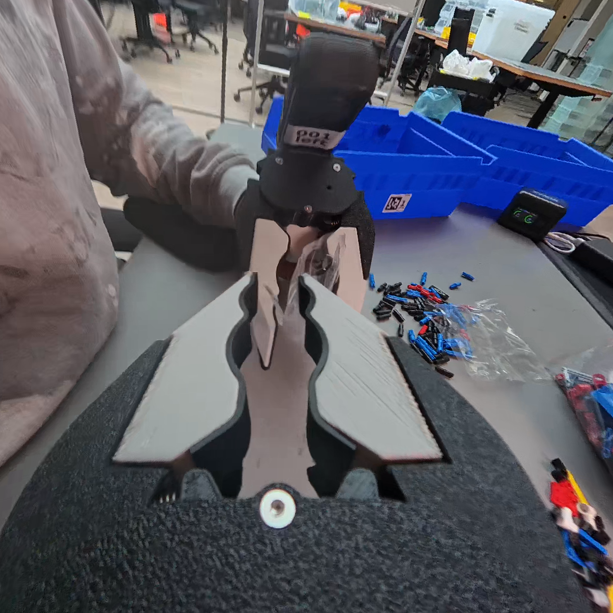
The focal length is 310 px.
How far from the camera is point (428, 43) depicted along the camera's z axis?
4569 millimetres

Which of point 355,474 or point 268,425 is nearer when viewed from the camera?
point 355,474

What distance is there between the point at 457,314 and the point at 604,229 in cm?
325.9

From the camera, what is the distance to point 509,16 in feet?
10.948

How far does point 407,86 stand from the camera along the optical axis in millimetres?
5120

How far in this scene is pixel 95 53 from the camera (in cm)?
29.1

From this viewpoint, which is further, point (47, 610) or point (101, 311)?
point (101, 311)

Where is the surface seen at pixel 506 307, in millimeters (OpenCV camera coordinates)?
(241, 2, 404)

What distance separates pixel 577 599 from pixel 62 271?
25.5 centimetres

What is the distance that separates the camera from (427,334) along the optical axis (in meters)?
0.333

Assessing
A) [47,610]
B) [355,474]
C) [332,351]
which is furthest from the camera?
[332,351]

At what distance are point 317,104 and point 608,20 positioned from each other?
6.774m

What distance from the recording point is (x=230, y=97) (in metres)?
3.137

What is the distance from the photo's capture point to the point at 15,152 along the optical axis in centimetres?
16.5

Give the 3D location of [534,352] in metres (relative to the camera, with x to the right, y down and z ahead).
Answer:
(0.240, 0.050, 0.355)

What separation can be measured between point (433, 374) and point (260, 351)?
13.2cm

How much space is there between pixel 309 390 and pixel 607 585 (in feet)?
0.876

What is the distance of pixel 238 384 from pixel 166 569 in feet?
0.130

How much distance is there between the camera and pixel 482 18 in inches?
138.82

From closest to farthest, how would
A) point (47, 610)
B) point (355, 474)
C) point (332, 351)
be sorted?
point (47, 610), point (355, 474), point (332, 351)

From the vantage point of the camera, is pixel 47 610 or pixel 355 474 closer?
pixel 47 610

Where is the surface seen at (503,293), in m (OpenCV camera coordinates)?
(0.250, -0.016, 0.424)

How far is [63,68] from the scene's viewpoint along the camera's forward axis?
23.5 centimetres
